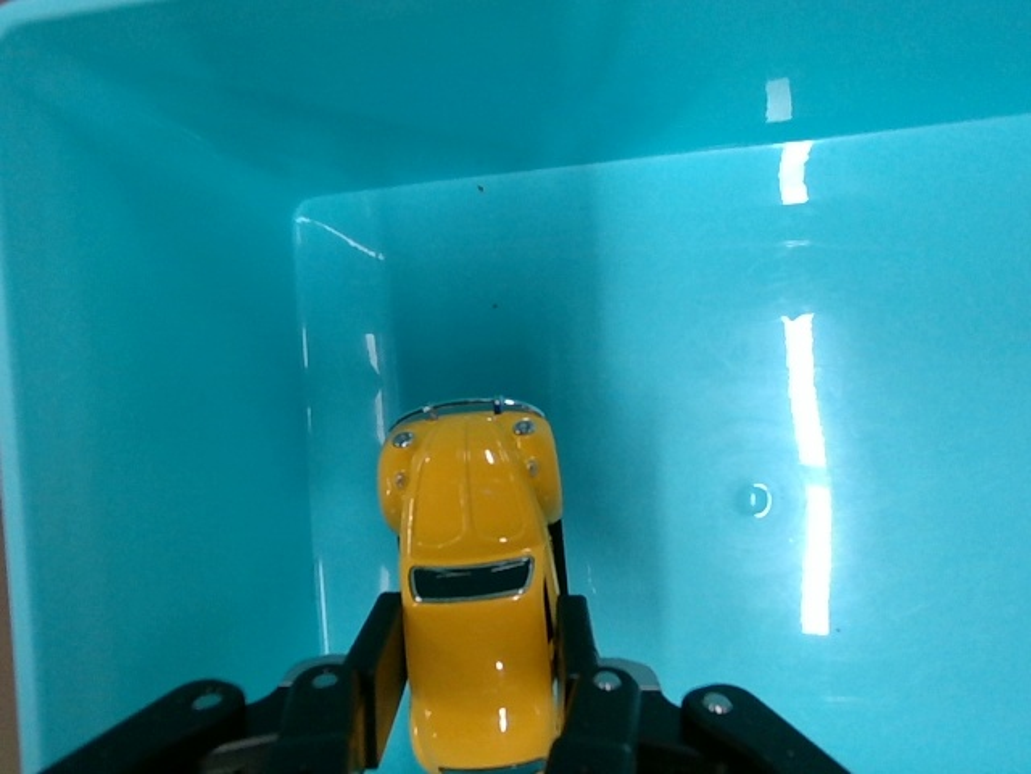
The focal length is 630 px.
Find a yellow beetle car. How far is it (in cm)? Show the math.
Position in the image: (469, 599)
Opposite edges: (402, 591), (563, 583)
Size in the image = sqrt((563 - 402)^2 + (591 - 583)^2) = 161 px
True size: about 4.0 cm
Depth = focal length * true size / size in the image = 630 * 4.0 / 161 = 15.7 cm
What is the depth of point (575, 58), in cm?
13.6
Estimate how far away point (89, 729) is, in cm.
13.8
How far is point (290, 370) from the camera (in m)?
0.211
